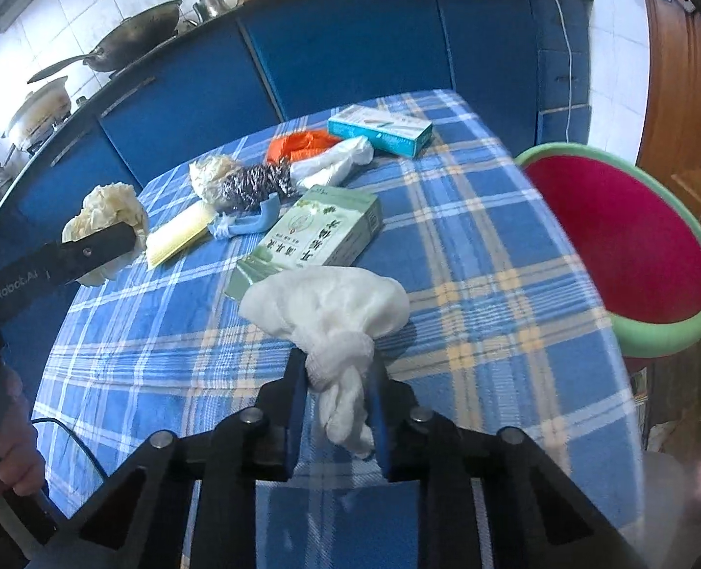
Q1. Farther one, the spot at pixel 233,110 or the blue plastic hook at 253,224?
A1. The spot at pixel 233,110.

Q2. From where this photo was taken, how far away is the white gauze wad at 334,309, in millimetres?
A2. That's 125 mm.

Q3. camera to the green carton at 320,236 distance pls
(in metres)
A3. Its depth is about 0.176 m.

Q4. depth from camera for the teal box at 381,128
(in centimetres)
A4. I'd say 24.0 cm.

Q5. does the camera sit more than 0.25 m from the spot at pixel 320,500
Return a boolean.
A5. false

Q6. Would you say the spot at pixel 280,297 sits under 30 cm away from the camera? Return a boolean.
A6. true

